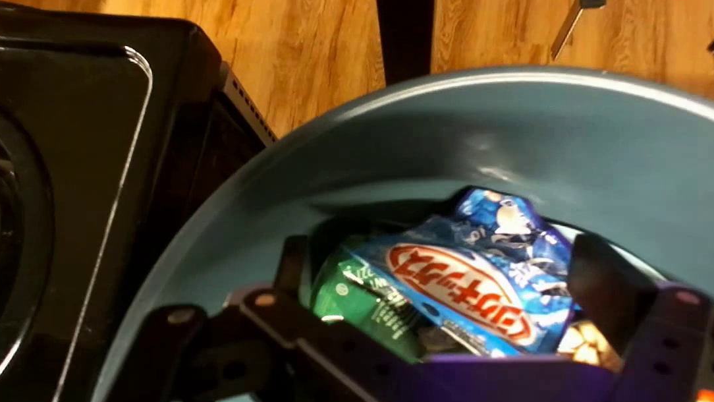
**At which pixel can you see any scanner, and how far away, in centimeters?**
This photo doesn't show any scanner.

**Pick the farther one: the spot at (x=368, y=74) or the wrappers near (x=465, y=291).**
The spot at (x=368, y=74).

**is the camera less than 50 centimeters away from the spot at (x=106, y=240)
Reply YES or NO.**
YES.

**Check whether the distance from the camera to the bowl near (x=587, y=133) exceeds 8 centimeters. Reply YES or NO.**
YES.

